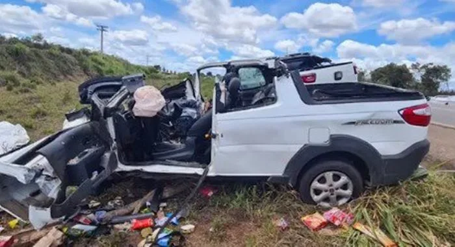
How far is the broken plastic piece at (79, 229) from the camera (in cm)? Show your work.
Endpoints: (66, 230), (95, 230)
Physical size ≈ 27.9 cm
Apparent size = 95 − 66 = 29 px
Focal length ≈ 390 px
Depth = focal length × physical size / apparent size = 390 × 27.9 / 29 = 375.2 cm
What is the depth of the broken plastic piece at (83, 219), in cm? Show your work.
Endpoints: (72, 218), (92, 221)
Physical size ≈ 20.0 cm
Apparent size = √((92 − 72)² + (221 − 218)²) = 20 px
Depth = focal length × physical size / apparent size = 390 × 20.0 / 20 = 390.0 cm
